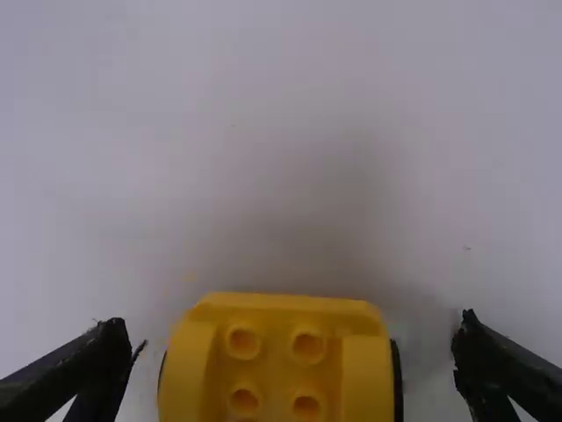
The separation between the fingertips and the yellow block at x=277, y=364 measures 1.0 cm.
